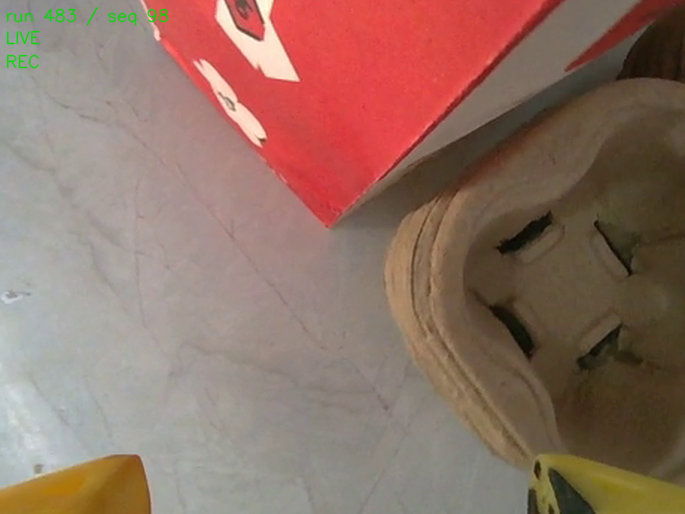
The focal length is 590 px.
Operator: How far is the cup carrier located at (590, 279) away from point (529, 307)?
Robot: About 1.0 inches
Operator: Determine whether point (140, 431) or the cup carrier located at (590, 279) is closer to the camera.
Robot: The cup carrier located at (590, 279)
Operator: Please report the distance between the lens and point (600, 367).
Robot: About 7.7 inches
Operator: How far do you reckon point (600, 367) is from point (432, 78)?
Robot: About 5.8 inches
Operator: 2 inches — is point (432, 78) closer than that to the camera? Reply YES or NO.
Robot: NO
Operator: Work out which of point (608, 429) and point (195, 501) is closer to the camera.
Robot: Point (608, 429)
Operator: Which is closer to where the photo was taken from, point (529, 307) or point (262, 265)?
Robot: Point (529, 307)
